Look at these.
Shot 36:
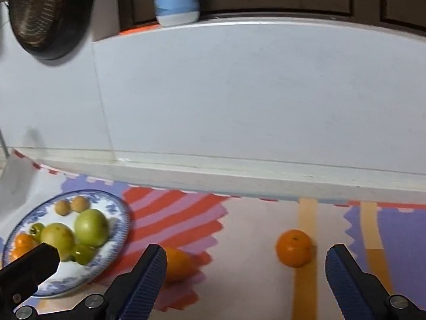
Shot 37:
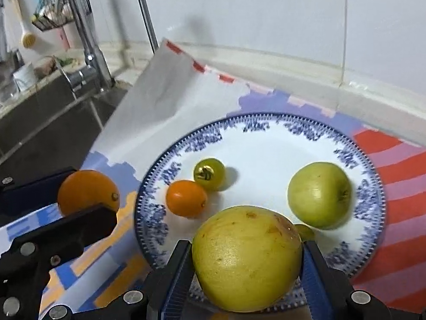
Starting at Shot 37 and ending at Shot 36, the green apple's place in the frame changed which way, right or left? left
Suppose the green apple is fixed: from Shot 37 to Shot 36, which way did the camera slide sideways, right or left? right
